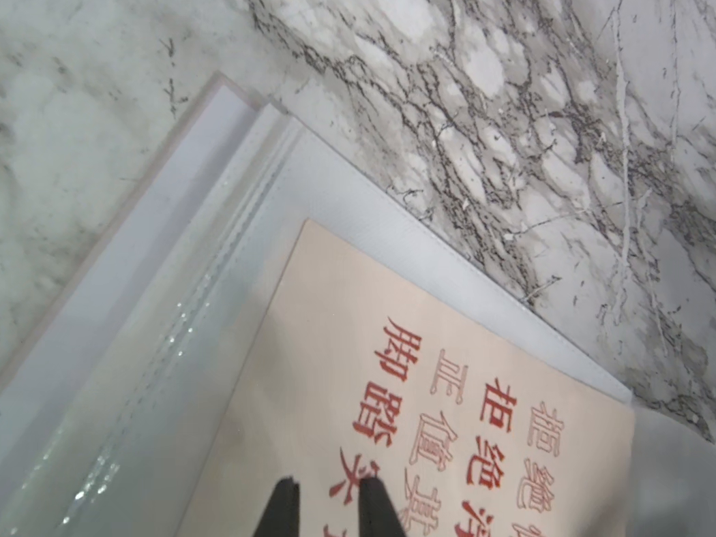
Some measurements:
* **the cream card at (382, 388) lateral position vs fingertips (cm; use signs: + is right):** 1.7
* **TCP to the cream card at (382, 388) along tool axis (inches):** 1.4
